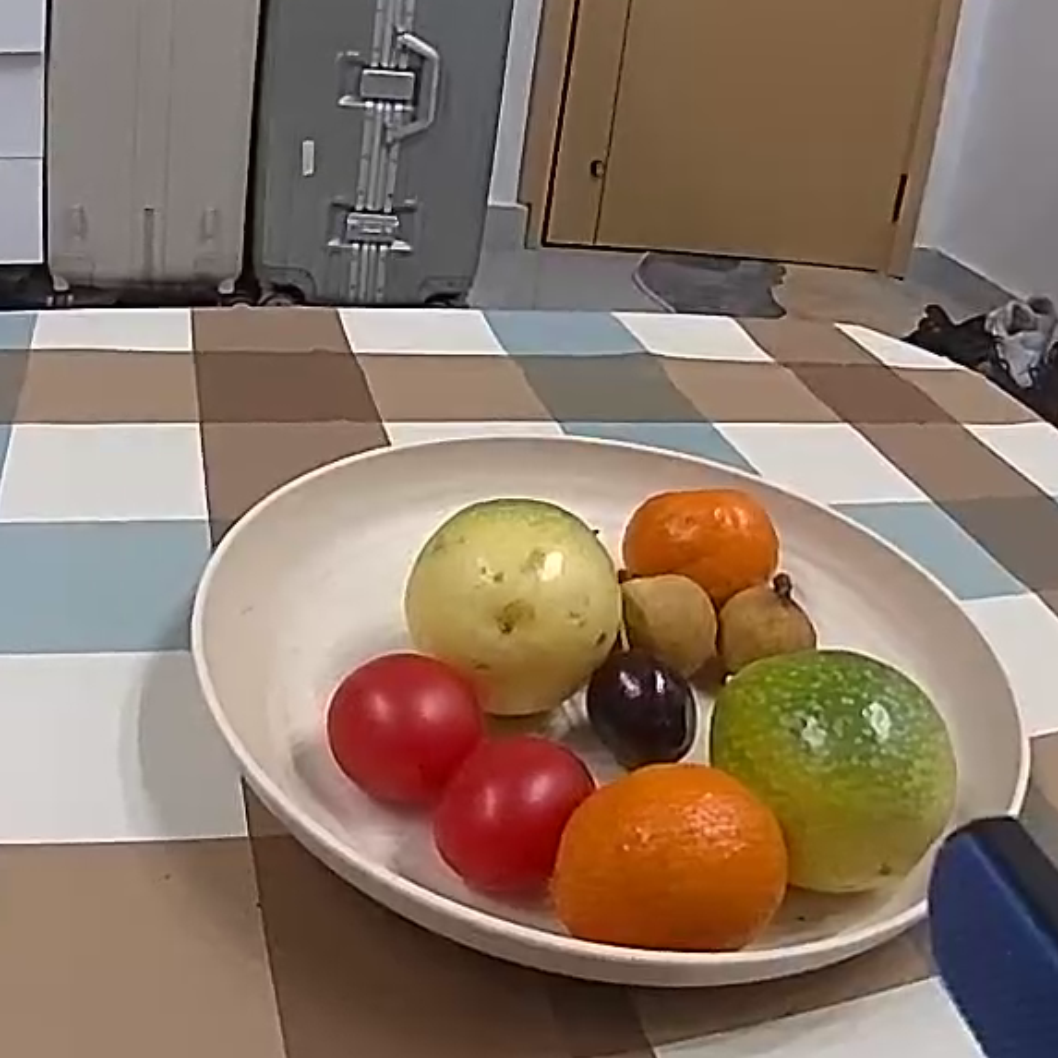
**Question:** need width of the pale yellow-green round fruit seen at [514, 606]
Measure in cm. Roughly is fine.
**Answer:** 5

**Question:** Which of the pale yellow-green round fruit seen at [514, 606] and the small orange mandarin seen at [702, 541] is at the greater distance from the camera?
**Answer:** small orange mandarin

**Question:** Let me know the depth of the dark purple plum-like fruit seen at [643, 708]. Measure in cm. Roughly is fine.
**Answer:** 24

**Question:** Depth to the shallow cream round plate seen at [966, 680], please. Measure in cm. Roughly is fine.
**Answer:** 27

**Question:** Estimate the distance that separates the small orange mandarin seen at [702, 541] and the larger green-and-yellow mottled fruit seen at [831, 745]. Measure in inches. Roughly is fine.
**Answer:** 4

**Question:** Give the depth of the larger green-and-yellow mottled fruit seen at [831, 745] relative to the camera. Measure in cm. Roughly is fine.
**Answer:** 20

